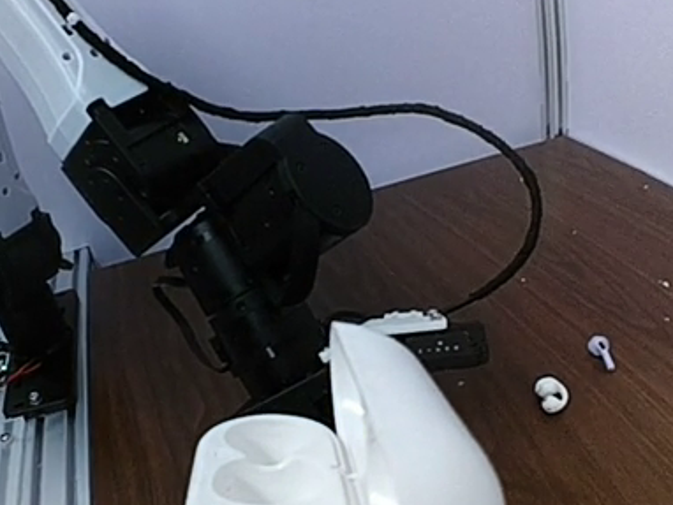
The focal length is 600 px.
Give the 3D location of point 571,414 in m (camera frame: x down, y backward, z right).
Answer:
(0.116, -0.403, 0.173)

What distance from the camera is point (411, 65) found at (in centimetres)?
78.5

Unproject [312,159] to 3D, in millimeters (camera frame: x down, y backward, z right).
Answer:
(-46, -296, -12)

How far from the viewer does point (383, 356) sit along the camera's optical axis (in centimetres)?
8.8

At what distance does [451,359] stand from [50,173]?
1.823 ft

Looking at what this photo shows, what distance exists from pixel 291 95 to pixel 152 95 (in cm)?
42.6

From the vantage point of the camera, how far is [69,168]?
32.0 centimetres

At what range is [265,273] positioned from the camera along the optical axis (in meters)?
0.323

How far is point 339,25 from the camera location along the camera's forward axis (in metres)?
0.723

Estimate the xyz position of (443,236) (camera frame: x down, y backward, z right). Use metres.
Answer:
(-0.017, -0.643, 0.116)

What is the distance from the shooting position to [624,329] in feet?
1.543

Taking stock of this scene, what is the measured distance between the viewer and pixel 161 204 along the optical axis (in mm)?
315

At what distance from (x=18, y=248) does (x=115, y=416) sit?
6.46 inches

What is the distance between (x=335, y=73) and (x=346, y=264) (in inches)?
10.86

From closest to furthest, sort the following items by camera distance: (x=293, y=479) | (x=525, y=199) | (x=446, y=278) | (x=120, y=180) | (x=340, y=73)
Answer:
(x=293, y=479)
(x=120, y=180)
(x=446, y=278)
(x=525, y=199)
(x=340, y=73)

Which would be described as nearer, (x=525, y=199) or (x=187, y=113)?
(x=187, y=113)

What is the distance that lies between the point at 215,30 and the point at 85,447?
0.489 m

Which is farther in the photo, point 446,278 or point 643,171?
point 643,171

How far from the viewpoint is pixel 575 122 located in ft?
2.852

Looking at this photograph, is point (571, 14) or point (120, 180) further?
point (571, 14)

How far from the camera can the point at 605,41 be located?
747 millimetres

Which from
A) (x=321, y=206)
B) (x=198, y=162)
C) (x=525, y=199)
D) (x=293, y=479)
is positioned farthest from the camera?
(x=525, y=199)
